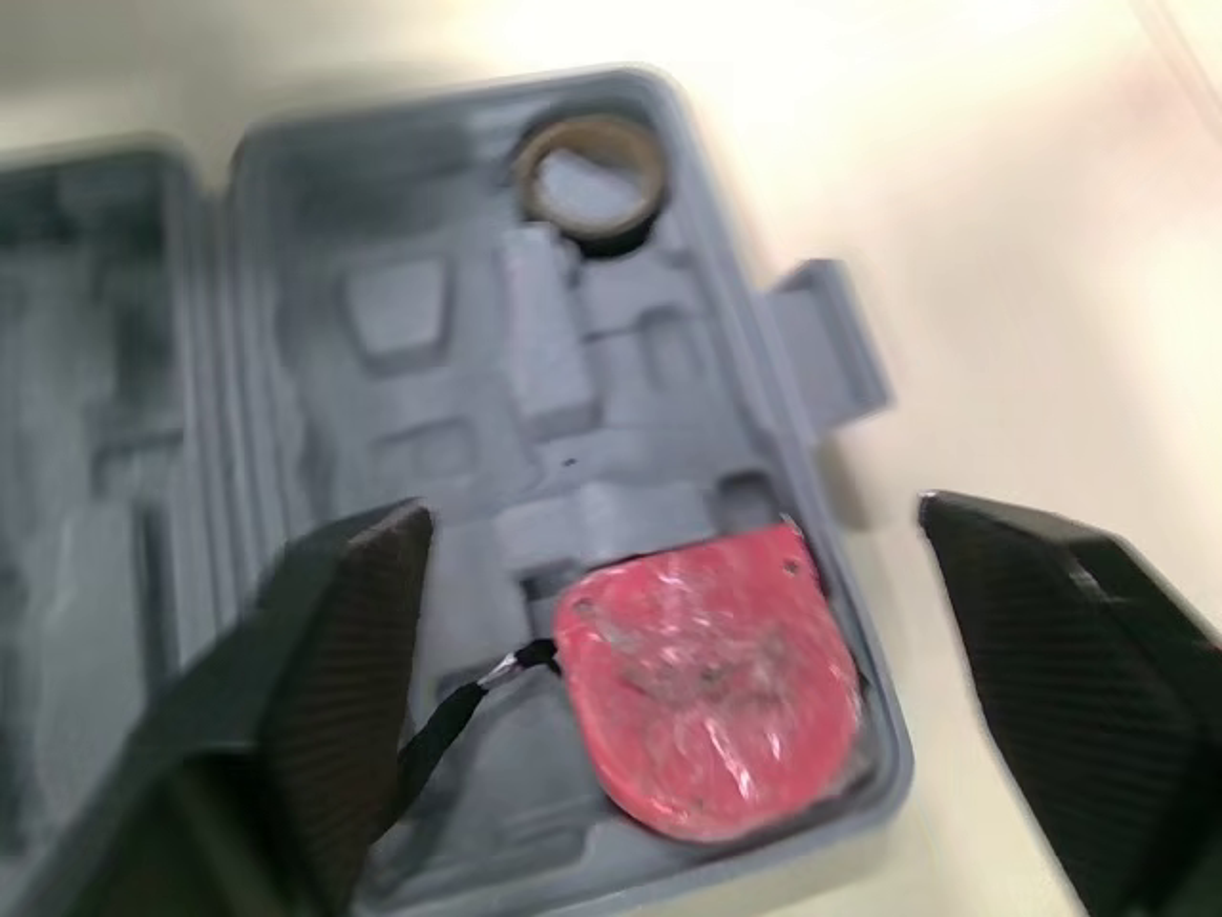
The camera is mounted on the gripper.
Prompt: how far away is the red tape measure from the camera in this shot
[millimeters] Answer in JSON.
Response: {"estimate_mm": 150}

